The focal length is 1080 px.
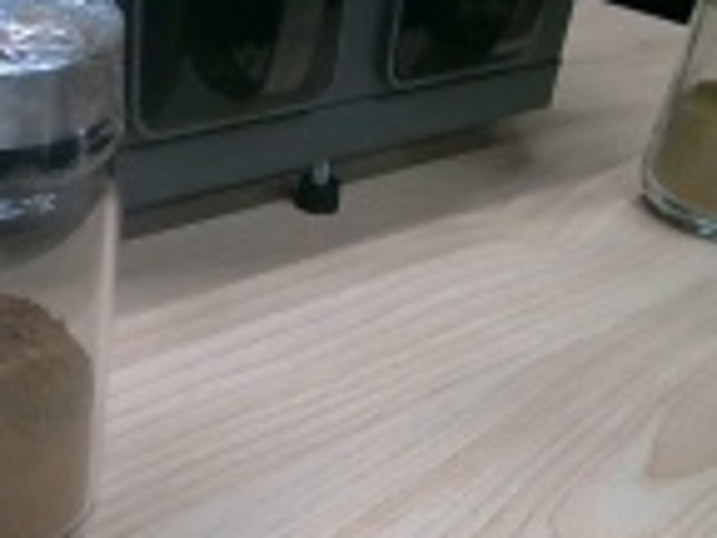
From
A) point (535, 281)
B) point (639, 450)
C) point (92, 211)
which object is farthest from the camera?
point (535, 281)

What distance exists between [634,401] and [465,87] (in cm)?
15.9

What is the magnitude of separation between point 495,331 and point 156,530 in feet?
0.492

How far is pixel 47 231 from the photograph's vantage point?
188mm

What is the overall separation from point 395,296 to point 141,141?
9.7 cm

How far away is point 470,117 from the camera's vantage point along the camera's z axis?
0.455 m

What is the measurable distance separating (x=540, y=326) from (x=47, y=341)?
0.656 ft

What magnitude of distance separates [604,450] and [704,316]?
0.104 meters

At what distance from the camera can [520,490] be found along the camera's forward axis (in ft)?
0.918

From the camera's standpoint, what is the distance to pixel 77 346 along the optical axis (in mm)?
204

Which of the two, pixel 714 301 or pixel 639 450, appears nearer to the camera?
pixel 639 450

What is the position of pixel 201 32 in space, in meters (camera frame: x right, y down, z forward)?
(-0.047, -0.070, 0.325)

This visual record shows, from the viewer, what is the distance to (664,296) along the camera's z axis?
399 millimetres

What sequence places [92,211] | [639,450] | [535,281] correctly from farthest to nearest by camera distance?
[535,281]
[639,450]
[92,211]

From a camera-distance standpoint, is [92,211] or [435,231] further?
[435,231]

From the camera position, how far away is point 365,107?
404mm

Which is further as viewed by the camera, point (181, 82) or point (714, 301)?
point (714, 301)

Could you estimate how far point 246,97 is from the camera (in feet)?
1.104

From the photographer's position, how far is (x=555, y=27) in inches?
18.31

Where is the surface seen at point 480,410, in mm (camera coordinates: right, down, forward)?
(32, 40, 310)

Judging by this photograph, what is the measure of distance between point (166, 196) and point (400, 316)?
0.274ft

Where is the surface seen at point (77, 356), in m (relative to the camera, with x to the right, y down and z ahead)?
(-0.055, 0.017, 0.205)

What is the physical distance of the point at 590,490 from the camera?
28.6 centimetres
